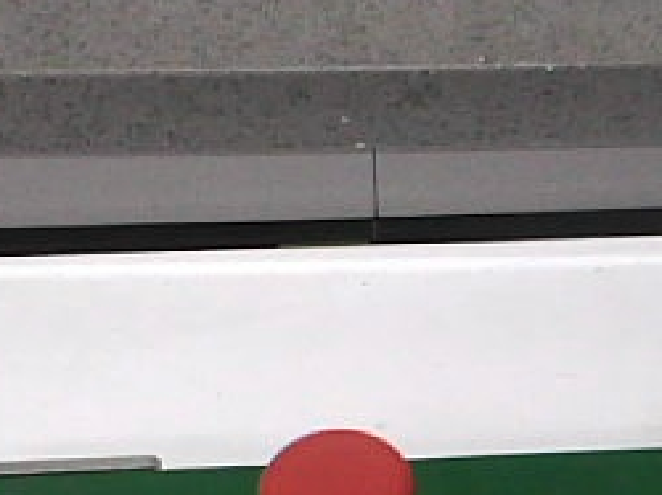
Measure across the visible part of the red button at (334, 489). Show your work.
Physical size ~ 3.9 cm
Edge pixels: (260, 489), (414, 489)
Size in the image = 414 - 260 = 154 px
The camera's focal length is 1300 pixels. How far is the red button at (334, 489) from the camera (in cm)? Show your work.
Distance from the camera = focal length * physical size / size in the image = 1300 * 3.9 / 154 = 32.9 cm
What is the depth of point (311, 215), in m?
0.61
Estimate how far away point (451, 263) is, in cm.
60.2
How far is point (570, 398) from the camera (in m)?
0.54
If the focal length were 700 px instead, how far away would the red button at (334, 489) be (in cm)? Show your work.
Distance from the camera = focal length * physical size / size in the image = 700 * 3.9 / 154 = 17.7 cm
